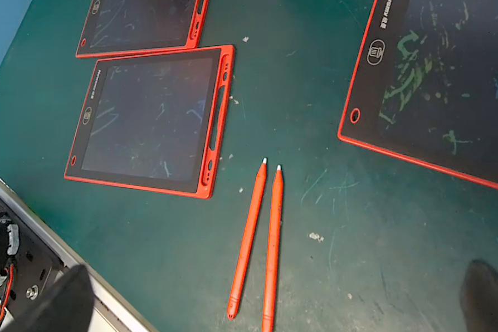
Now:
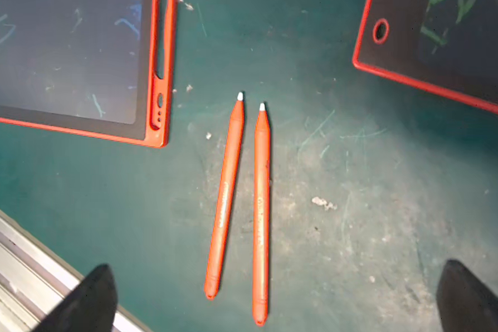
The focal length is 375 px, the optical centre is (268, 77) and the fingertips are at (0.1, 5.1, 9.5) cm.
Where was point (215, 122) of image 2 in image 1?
[246, 180]
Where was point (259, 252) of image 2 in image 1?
[269, 276]
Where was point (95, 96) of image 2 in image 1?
[165, 162]
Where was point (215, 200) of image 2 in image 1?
[241, 237]
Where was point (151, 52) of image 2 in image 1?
[208, 131]
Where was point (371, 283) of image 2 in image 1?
[349, 300]
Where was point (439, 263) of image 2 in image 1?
[397, 280]
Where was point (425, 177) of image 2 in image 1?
[385, 216]
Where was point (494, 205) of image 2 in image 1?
[430, 233]
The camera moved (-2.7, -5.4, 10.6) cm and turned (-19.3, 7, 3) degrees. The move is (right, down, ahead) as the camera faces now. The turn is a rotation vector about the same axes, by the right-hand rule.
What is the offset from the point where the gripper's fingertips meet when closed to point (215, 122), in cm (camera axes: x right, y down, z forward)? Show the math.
In image 1: (246, 180)
Lens distortion: small, but non-square pixels can throw off triangulation
Depth ≈ 23.6 cm
Right of the camera = (x − centre x) × depth / focal length = (215 − 268) × 23.6 / 375 = -3.3 cm
Down from the camera = (y − centre y) × depth / focal length = (122 − 77) × 23.6 / 375 = 2.8 cm
Offset = (right, down, depth) − fingertips = (-3.3, 2.8, 23.6) − (0.1, 5.1, 9.5) = (-3.4, -2.3, 14.1) cm
Would closing now pinch that exact spot? no
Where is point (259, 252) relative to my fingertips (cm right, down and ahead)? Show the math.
In image 1: (269, 276)
Lens distortion: small
With the camera's turn undone = (269, 276) rotated by (19.3, -7, -3) degrees = (231, 135)
Disparity in y = 135 − 252 = -117 px
Pixels from centre = 135 − 77 = 58 px
Depth = (focal length × move down − pixels from centre × move ahead) / disparity = (375 × (-5.4) − 58 × 10.6) / (-117) = (-2025 − 614.8) / (-117) = -2639.8 / (-117) = 22.6 cm
Right of the camera ≈ -0.5 cm
Down from the camera ≈ 9.9 cm
Offset = (right, down, depth) − fingertips = (-0.5, 9.9, 22.6) − (0.1, 5.1, 9.5) = (-0.6, 4.8, 13.1) cm
Would closing now pinch that exact spot? no
